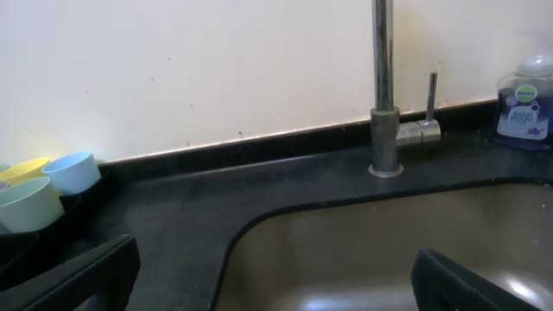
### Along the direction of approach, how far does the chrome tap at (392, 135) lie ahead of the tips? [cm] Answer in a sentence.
The remaining forward travel before the fingers are even with the chrome tap at (392, 135) is 29.6 cm.

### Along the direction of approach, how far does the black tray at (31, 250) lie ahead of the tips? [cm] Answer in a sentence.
The remaining forward travel before the fingers are even with the black tray at (31, 250) is 18.1 cm.

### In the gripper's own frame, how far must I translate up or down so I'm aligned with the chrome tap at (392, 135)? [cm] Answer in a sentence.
The up/down move of the end effector in its own frame that lines it up with the chrome tap at (392, 135) is 8.2 cm down.

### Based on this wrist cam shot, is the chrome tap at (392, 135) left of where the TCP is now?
no

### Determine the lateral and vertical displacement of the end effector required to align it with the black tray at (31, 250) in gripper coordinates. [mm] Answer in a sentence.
The alignment correction needed for the black tray at (31, 250) in the gripper frame is 311 mm to the left and 193 mm down.

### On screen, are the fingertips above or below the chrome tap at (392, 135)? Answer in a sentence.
In the picture, the fingertips are below the chrome tap at (392, 135).

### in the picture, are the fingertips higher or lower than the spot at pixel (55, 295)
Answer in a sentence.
In the picture, the fingertips appear higher than the spot at pixel (55, 295).

